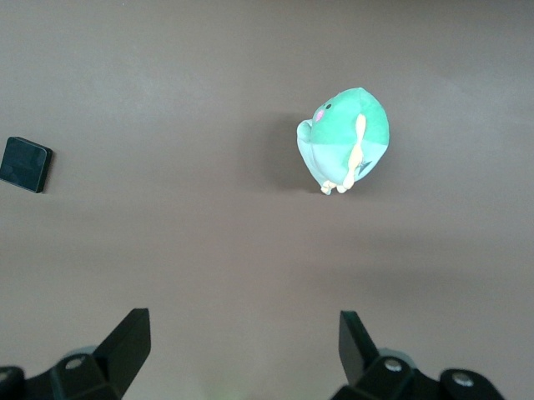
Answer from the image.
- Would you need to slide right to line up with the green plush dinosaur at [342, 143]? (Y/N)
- Y
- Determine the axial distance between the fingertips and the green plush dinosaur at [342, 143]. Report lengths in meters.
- 0.255 m
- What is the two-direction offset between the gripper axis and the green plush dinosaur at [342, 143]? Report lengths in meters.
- 0.106 m to the right / 0.103 m up
